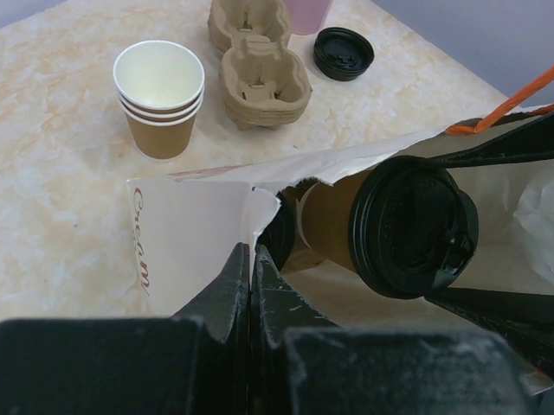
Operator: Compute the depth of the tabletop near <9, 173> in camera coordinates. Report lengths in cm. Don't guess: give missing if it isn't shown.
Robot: 39.4 centimeters
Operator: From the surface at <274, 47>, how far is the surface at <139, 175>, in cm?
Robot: 24.2 centimeters
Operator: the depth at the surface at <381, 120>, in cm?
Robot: 56.8 centimeters
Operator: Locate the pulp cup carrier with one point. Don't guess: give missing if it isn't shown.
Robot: <260, 73>
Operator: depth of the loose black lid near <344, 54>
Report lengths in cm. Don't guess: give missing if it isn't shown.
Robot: 59.2 centimeters
